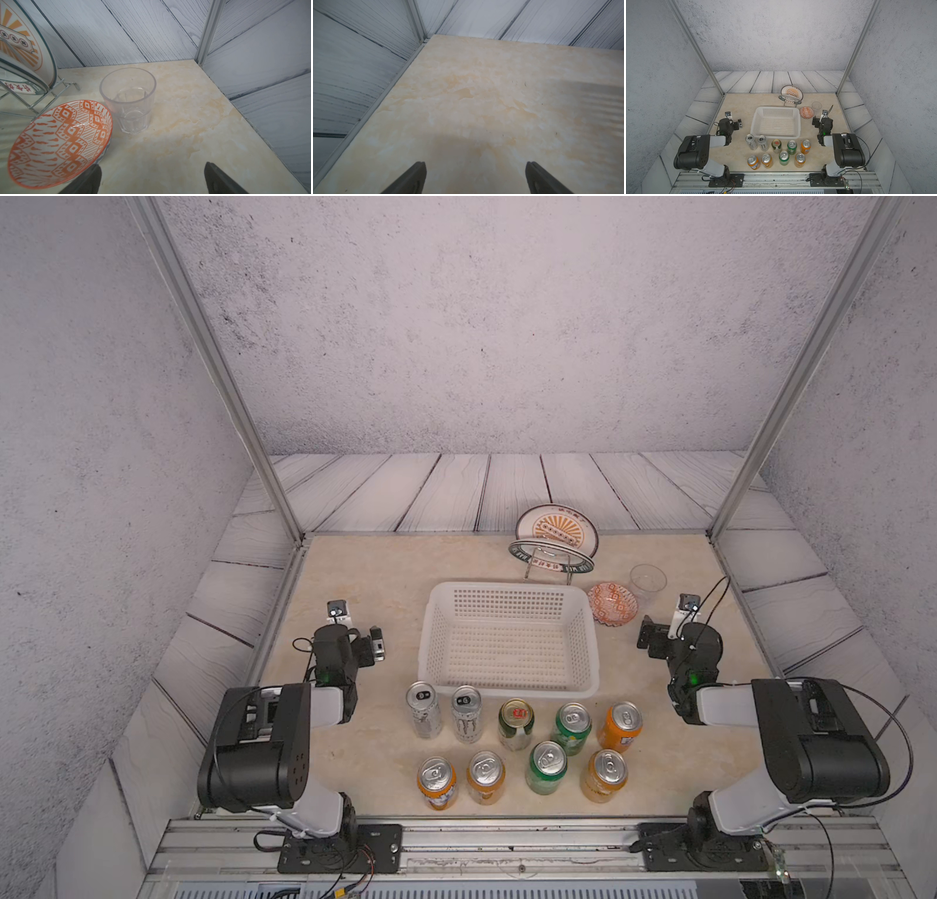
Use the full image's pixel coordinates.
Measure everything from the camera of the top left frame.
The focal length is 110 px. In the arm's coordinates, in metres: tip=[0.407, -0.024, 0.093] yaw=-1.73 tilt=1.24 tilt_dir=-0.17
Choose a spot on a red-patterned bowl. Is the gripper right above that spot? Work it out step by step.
Red-patterned bowl: at (62, 141)
Going straight down, the gripper lands at: (152, 184)
Gap right in the picture ≈ -0.147 m
Gap up in the picture ≈ 0.048 m
Picture right, in the arm's axes = (cos(yaw), sin(yaw)) = (cos(-1.73), sin(-1.73)) = (-0.159, -0.987)
Picture up, in the arm's axes = (-sin(yaw), cos(yaw)) = (0.987, -0.159)
Move = gap right × picture right + gap up × picture up = -0.147 × (-0.159, -0.987) + 0.048 × (0.987, -0.159) = (0.071, 0.137) m
Target = tip + move = (0.407, -0.024) + (0.071, 0.137) = (0.478, 0.113) m
Length of the move = √(0.071² + 0.137²) = 0.154 m
Lined up (within 0.02 m)? 0.154 ≥ 0.02, so no
